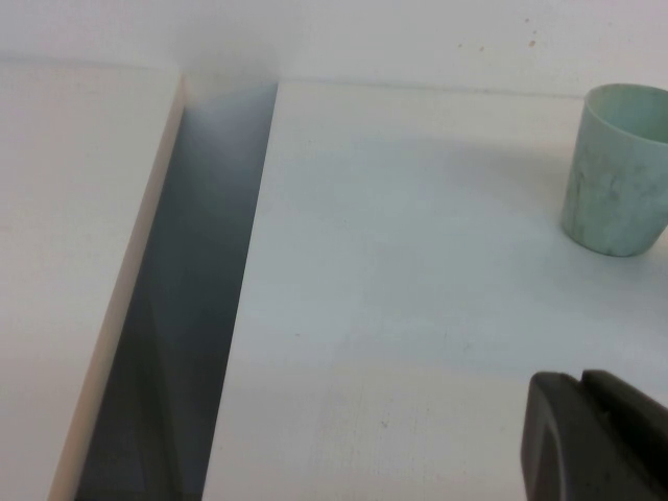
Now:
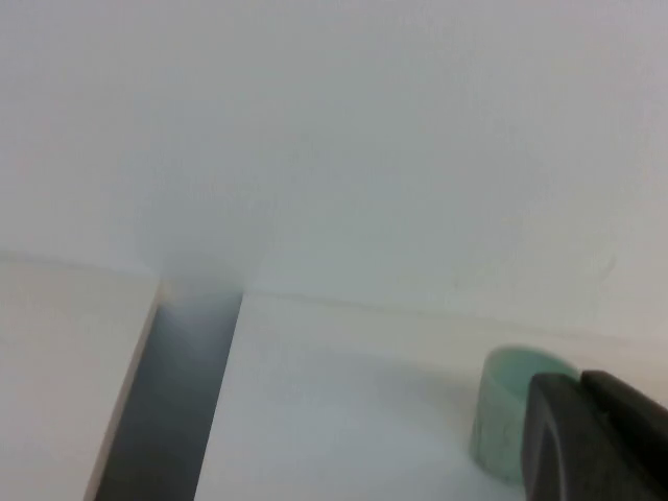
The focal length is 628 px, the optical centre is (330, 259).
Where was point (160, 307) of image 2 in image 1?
[185, 110]
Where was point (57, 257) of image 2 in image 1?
[61, 53]
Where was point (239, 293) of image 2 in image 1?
[274, 83]
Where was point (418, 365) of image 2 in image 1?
[491, 146]
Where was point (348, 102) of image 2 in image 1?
out of view
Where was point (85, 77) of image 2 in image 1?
out of view
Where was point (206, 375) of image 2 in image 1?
[246, 187]
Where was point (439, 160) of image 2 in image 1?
out of view
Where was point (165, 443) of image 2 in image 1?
[212, 265]
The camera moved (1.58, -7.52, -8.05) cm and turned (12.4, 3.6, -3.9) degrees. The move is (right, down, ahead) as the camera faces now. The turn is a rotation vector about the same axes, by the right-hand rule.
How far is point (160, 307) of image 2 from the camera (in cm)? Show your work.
Same point in image 1: (185, 110)
Lens distortion: small
Corrected for the turn = (185, 110) rotated by (-12.4, -3.6, 3.9) degrees = (153, 237)
Disparity in y = 237 − 307 = -70 px
Pixels from centre = 237 − 259 = -22 px
Depth = (focal length × move down − pixels from centre × move ahead) / disparity = (628 × (-7.52) − (-22) × (-8.05)) / (-70) = (-4722.56 − 177.1) / (-70) = -4899.66 / (-70) = 70.0 cm
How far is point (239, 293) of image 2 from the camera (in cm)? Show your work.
Same point in image 1: (274, 83)
Lens distortion: small
Corrected for the turn = (274, 83) rotated by (-12.4, -3.6, 3.9) degrees = (244, 218)
Disparity in y = 218 − 293 = -75 px
Pixels from centre = 218 − 259 = -41 px
Depth = (focal length × move down − pixels from centre × move ahead) / disparity = (628 × (-7.52) − (-41) × (-8.05)) / (-75) = (-4722.56 − 330.05) / (-75) = -5052.61 / (-75) = 67.4 cm
